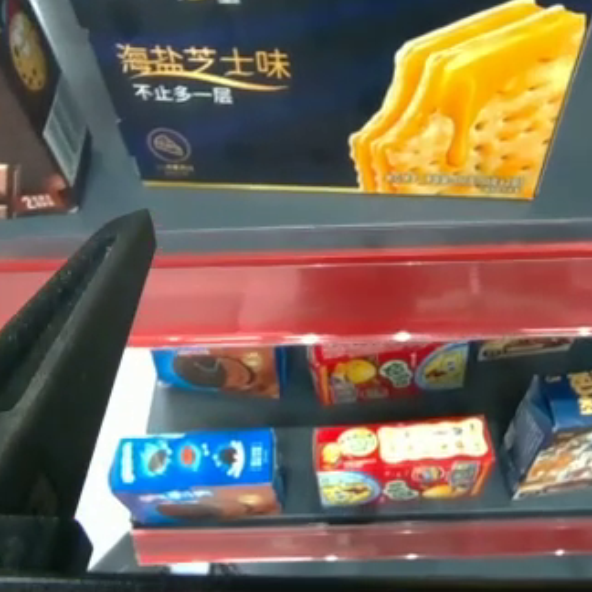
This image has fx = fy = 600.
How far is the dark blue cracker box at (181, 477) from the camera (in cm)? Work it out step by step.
Actual size ≈ 13.3 cm
Edge pixels: (110, 481), (276, 473)
Size in the image = √((276 − 110)² + (481 − 473)²) = 166 px
Distance from the camera = focal length × actual size ÷ size in the image = 600 × 13.3 ÷ 166 = 48.1 cm
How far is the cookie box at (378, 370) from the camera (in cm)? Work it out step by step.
Actual size ≈ 14.9 cm
Edge pixels: (312, 376), (467, 363)
Size in the image = √((467 − 312)² + (376 − 363)²) = 156 px
Distance from the camera = focal length × actual size ÷ size in the image = 600 × 14.9 ÷ 156 = 57.3 cm
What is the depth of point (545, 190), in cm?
23.3
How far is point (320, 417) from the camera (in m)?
0.591
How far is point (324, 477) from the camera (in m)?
0.488
